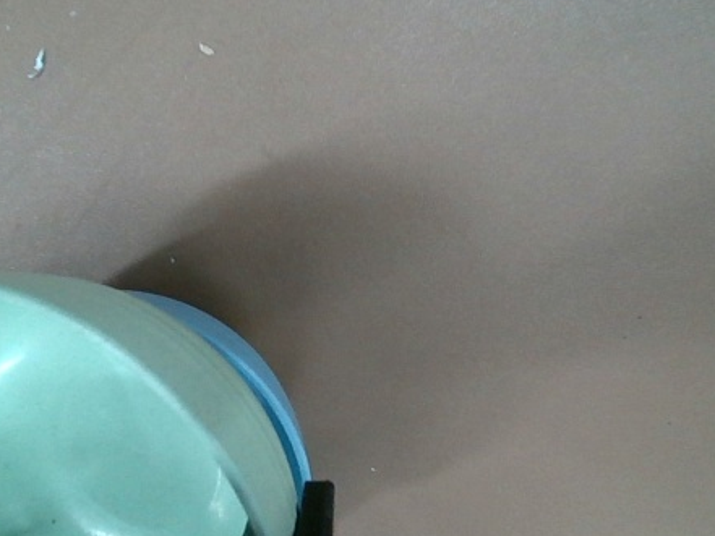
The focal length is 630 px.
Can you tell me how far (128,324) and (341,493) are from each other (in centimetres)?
14.1

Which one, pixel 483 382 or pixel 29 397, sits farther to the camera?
pixel 483 382

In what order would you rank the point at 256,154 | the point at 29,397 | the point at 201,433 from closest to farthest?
the point at 201,433 < the point at 29,397 < the point at 256,154

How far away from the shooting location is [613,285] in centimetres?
21.8

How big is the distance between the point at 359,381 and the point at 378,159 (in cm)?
8.0

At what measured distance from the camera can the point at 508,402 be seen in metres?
0.23

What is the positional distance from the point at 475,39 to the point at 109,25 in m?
0.12

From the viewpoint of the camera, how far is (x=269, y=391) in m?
0.18

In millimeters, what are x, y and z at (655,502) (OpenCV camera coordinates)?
(113, 90, 238)

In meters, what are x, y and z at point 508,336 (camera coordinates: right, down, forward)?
(0.053, 0.024, 0.223)

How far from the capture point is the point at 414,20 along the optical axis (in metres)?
0.20

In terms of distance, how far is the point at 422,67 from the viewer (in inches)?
7.93

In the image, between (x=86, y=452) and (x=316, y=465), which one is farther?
(x=316, y=465)

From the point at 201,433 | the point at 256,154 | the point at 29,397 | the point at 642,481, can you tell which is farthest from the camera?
the point at 642,481

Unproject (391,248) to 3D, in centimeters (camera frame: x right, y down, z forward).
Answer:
(1.2, -0.7, 21.7)

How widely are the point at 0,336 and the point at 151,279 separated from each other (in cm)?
5.8

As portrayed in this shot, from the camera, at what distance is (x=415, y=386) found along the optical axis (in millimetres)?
229

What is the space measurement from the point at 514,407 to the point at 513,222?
0.07 m

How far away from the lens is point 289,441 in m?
0.18

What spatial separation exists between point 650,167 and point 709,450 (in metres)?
0.11

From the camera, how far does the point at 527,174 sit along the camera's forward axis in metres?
0.21

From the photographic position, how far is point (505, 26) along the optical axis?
19.7 centimetres

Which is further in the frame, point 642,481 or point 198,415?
point 642,481
